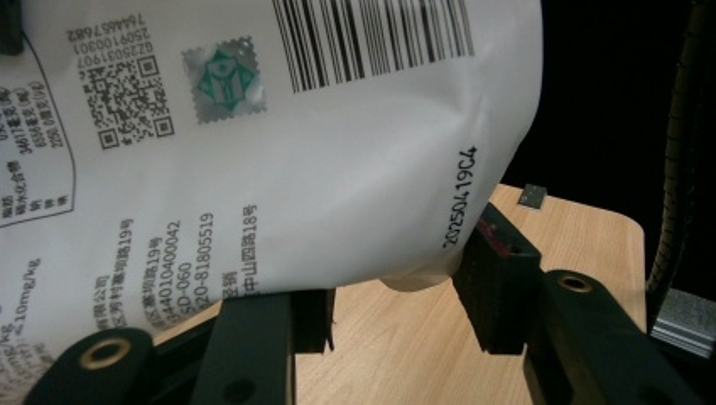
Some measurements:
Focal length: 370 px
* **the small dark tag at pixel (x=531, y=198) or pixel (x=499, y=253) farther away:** The small dark tag at pixel (x=531, y=198)
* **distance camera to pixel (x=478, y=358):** 21 cm
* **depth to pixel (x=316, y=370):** 21 cm
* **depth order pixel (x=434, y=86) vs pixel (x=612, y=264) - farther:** Pixel (x=612, y=264)
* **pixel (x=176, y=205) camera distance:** 7 cm
